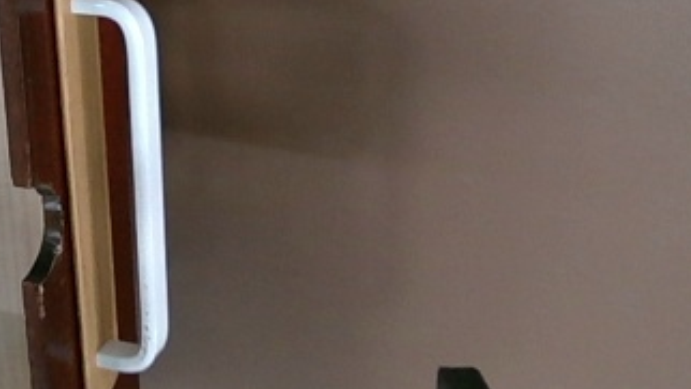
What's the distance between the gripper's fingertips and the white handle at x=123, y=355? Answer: 9.1 inches
